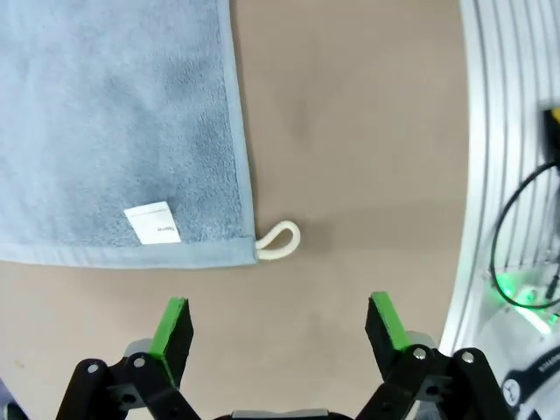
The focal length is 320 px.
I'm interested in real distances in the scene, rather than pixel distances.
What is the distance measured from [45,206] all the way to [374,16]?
0.281 m

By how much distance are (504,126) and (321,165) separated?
0.283m

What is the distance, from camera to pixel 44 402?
315 mm

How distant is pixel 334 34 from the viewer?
170 mm

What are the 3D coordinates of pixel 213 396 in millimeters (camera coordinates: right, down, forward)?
(-62, 172, 266)

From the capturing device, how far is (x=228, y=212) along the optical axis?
0.206 m

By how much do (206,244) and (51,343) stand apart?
237 mm

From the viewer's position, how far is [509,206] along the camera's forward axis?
331 mm

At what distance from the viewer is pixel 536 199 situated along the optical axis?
32.9 centimetres

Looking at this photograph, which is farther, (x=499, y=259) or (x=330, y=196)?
(x=499, y=259)

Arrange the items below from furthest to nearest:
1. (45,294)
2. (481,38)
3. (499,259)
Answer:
(499,259) → (481,38) → (45,294)

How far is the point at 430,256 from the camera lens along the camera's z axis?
211 millimetres

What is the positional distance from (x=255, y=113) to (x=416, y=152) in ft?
0.348

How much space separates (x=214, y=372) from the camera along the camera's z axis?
254mm

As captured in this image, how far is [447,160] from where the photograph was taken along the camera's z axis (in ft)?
0.622

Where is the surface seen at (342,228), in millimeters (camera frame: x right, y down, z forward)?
(42, 8, 207)

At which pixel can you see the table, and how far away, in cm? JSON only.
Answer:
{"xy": [350, 131], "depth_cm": 18.8}

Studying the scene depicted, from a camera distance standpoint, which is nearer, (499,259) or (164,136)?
(164,136)
